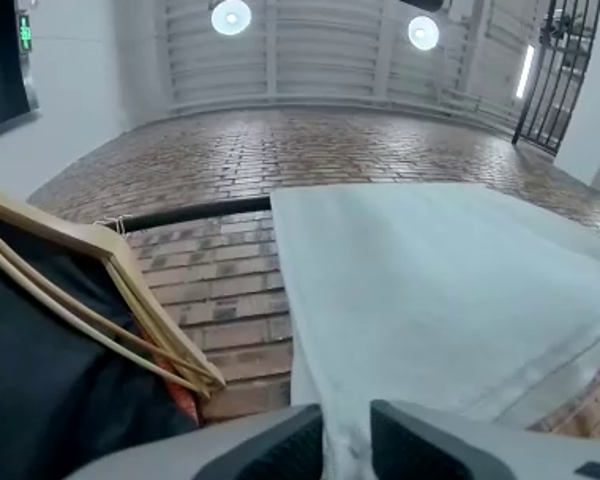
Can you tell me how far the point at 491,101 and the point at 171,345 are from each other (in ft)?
22.54

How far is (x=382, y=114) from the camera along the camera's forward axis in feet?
10.11

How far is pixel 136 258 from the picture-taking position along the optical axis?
61.3cm

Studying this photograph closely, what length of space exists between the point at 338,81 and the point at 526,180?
3.80 metres

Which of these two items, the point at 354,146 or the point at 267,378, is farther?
the point at 354,146

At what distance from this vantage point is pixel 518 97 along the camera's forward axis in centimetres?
394.1

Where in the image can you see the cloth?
(441, 297)

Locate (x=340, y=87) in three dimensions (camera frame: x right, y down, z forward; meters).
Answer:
(0.636, -2.821, 4.077)

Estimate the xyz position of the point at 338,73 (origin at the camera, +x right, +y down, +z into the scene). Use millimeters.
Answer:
(579, -3027, 3933)

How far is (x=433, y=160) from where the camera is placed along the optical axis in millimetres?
1314

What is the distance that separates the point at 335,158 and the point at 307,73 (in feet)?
11.96

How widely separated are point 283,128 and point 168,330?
1.93m

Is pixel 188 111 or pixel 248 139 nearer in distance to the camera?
pixel 248 139

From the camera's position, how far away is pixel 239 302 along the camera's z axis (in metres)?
0.47

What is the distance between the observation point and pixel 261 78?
378.6cm

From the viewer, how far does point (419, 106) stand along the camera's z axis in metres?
4.08

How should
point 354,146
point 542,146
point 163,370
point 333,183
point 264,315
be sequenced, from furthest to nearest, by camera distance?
1. point 542,146
2. point 354,146
3. point 333,183
4. point 264,315
5. point 163,370

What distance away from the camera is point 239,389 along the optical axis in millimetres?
326
